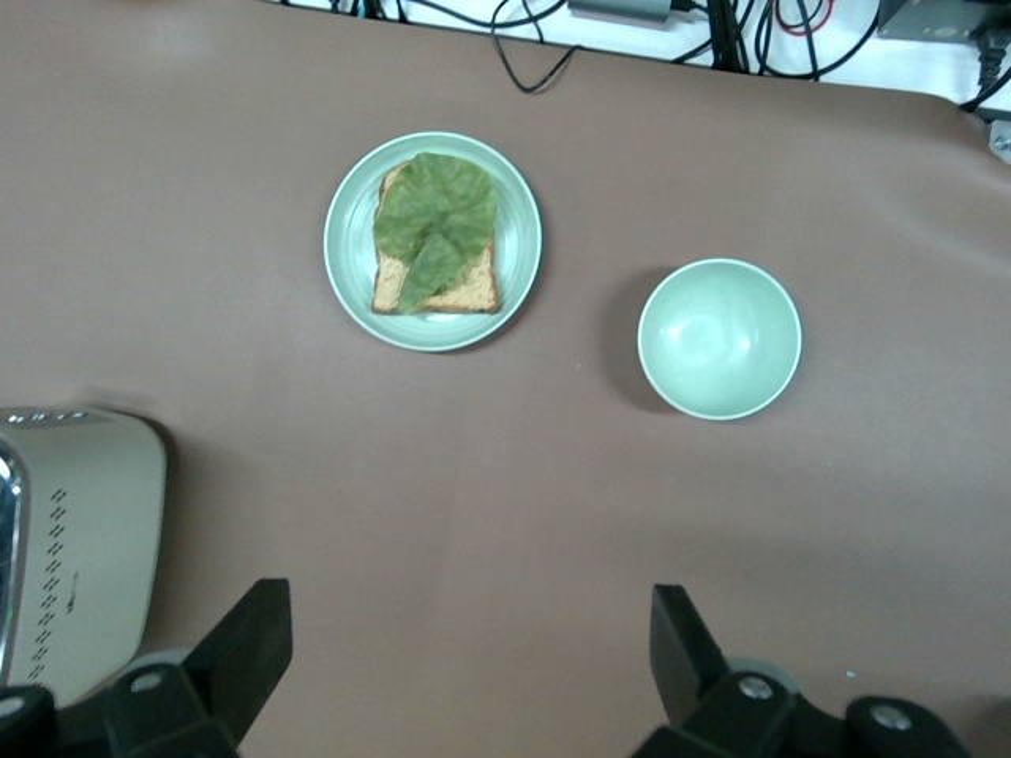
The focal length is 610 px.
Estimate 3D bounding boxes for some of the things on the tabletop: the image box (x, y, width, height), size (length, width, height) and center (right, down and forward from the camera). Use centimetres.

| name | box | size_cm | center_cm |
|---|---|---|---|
| light green bowl | [638, 259, 164, 161] | [13.1, 12.9, 4.9] | [18.4, -3.3, 53.9] |
| light green plate | [324, 133, 218, 219] | [19.7, 19.5, 2.1] | [-6.7, -12.5, 57.1] |

